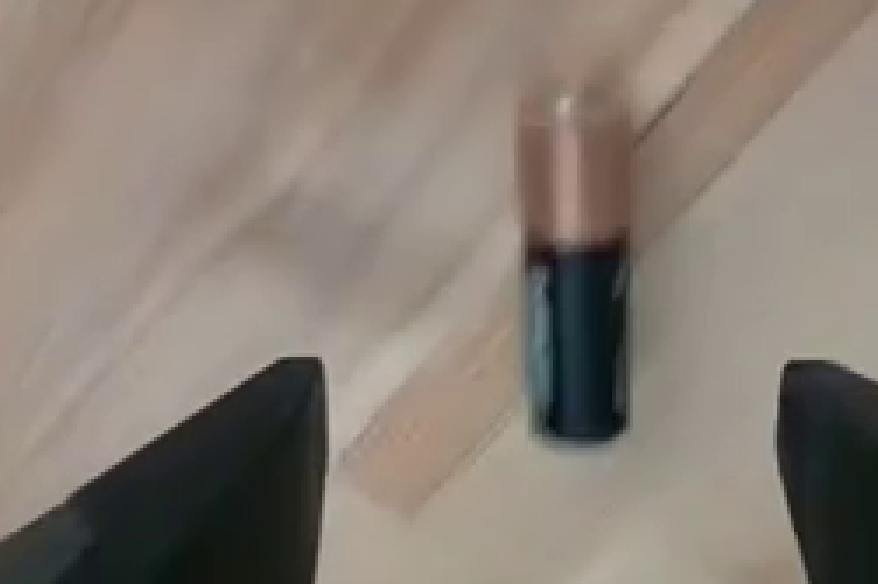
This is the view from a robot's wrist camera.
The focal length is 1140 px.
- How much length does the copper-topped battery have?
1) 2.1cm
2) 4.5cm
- 1
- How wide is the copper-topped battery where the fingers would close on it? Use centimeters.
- 1.4cm.
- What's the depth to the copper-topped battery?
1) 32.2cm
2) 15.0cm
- 2
